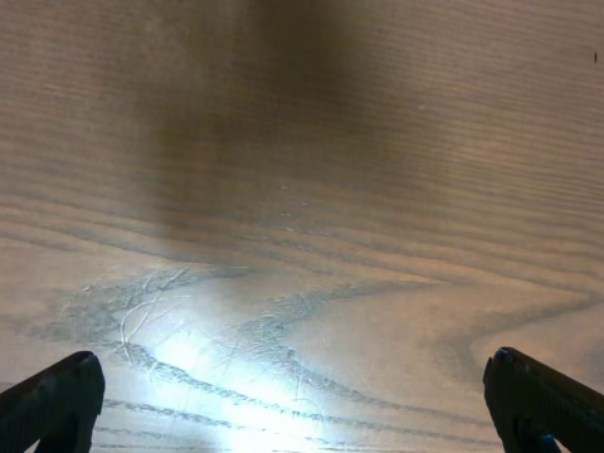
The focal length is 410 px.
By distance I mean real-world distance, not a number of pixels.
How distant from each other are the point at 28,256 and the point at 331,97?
0.576 ft

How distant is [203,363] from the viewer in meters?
0.216

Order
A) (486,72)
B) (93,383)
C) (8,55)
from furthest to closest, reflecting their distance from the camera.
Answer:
(486,72), (8,55), (93,383)

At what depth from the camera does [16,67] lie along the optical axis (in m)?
0.196

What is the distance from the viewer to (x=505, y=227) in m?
0.241

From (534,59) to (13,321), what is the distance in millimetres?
319

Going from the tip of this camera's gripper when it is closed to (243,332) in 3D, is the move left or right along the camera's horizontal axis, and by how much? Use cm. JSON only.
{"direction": "left", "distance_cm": 2.9}

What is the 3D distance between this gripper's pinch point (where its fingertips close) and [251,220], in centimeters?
13.0

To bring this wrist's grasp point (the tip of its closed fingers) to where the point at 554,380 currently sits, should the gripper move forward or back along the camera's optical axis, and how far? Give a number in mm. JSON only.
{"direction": "back", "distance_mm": 21}

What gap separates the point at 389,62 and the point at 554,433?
200 mm

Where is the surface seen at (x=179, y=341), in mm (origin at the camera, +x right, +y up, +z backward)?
(-65, -61, -213)

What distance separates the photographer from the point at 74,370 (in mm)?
84

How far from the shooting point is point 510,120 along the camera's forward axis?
0.239 meters

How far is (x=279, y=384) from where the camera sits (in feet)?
0.731

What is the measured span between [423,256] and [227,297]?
0.368ft

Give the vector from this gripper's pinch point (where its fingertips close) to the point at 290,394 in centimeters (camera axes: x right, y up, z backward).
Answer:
(-0.4, -5.8, -12.9)

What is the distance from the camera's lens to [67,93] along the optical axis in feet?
0.657

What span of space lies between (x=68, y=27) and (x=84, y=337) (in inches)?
6.15

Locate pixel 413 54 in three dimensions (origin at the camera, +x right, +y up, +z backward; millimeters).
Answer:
(62, 96, -228)

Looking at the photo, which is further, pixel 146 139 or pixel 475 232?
pixel 475 232

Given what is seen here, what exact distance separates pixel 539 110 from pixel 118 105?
0.236 metres

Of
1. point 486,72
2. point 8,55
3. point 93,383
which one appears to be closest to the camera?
point 93,383

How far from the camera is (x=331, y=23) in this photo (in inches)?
8.68

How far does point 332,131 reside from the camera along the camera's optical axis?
22.3 cm

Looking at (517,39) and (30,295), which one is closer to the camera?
(30,295)

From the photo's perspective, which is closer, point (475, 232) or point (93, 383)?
point (93, 383)

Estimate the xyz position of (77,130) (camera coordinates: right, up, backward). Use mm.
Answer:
(-113, 48, -202)
